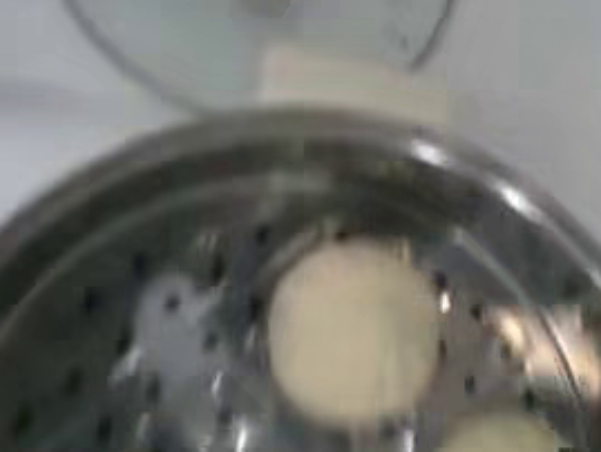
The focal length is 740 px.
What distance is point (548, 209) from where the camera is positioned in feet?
0.918

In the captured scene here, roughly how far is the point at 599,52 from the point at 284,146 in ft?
1.226

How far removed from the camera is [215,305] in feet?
1.057

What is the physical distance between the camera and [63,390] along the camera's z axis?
12.00 inches

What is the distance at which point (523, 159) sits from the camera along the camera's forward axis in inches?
20.75

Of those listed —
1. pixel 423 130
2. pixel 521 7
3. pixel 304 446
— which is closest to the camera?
pixel 423 130

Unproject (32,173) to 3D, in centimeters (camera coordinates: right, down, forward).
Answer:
(-16.2, -3.1, 47.4)

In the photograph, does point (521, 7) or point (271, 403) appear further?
point (521, 7)

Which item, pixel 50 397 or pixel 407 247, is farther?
pixel 407 247

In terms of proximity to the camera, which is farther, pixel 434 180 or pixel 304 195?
pixel 304 195

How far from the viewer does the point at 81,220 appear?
0.914 ft

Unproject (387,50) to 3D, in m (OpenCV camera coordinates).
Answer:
(0.063, -0.122, 0.529)

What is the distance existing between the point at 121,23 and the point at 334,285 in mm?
288

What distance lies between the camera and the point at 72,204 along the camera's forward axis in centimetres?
25.4

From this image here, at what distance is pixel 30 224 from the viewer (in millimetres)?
248

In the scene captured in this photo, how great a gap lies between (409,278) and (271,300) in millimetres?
62

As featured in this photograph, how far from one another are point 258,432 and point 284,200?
0.337ft

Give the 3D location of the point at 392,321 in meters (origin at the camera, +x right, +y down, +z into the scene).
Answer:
(0.037, 0.038, 0.292)

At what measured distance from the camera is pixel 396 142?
0.915 ft

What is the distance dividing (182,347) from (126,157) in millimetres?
94

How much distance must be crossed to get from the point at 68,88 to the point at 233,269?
0.225 m

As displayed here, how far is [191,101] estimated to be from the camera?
499 mm

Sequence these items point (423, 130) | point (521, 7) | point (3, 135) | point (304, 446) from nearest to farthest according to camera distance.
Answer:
point (423, 130) → point (304, 446) → point (3, 135) → point (521, 7)
